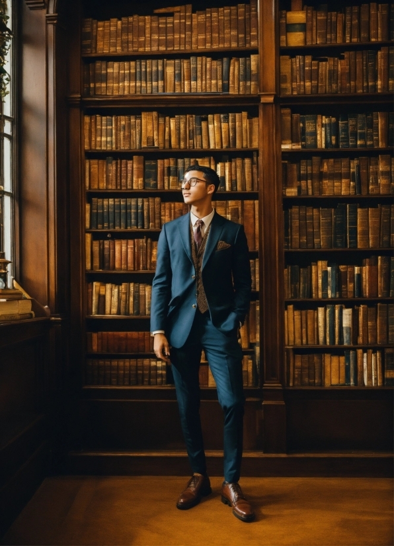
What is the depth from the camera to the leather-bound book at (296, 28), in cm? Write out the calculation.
Edge pixels: (296, 10), (296, 46)
Real size across the view ≈ 22.4 cm
Size in the image = 46 − 10 = 36 px
Focal length ≈ 490 px
Depth = focal length × real size / size in the image = 490 × 22.4 / 36 = 304.9 cm
